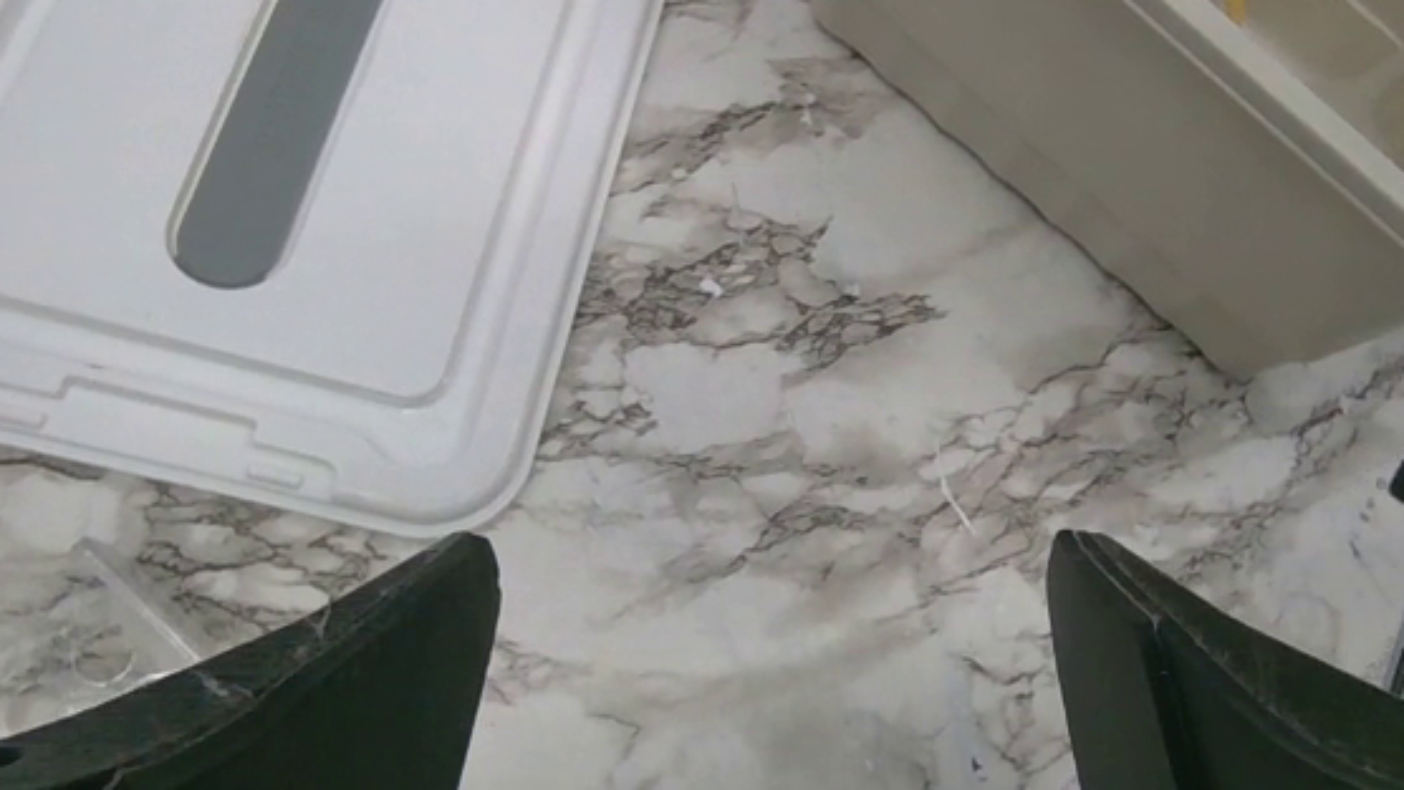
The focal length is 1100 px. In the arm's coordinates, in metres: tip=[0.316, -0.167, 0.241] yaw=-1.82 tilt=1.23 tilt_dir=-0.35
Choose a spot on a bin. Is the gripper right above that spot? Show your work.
Bin: pixel (1279, 160)
Spot straight below the gripper: (606, 705)
Offset right in the picture ≈ 0.178 m
Offset up in the picture ≈ 0.155 m
Picture right, in the arm's axes = (cos(yaw), sin(yaw)) = (cos(-1.82), sin(-1.82)) = (-0.247, -0.969)
Picture up, in the arm's axes = (-sin(yaw), cos(yaw)) = (0.969, -0.247)
Move = offset right × picture right + offset up × picture up = 0.178 × (-0.247, -0.969) + 0.155 × (0.969, -0.247) = (0.106, -0.211) m
Goal = tip + move = (0.316, -0.167) + (0.106, -0.211) = (0.422, -0.378) m
Length of the move = √(0.106² + (-0.211)²) = 0.236 m
Lined up (within 0.02 m)? 0.236 ≥ 0.02, so no
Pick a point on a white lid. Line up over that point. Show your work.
White lid: pixel (304, 3)
Spot straight below the gripper: (606, 705)
Offset right in the picture ≈ -0.122 m
Offset up in the picture ≈ 0.231 m
Picture right, in the arm's axes = (cos(yaw), sin(yaw)) = (cos(-1.82), sin(-1.82)) = (-0.247, -0.969)
Picture up, in the arm's axes = (-sin(yaw), cos(yaw)) = (0.969, -0.247)
Move = offset right × picture right + offset up × picture up = -0.122 × (-0.247, -0.969) + 0.231 × (0.969, -0.247) = (0.254, 0.061) m
Goal = tip + move = (0.316, -0.167) + (0.254, 0.061) = (0.570, -0.106) m
Length of the move = √(0.254² + 0.061²) = 0.261 m
Lined up before the move (within 0.02 m)? 0.261 ≥ 0.02, so no
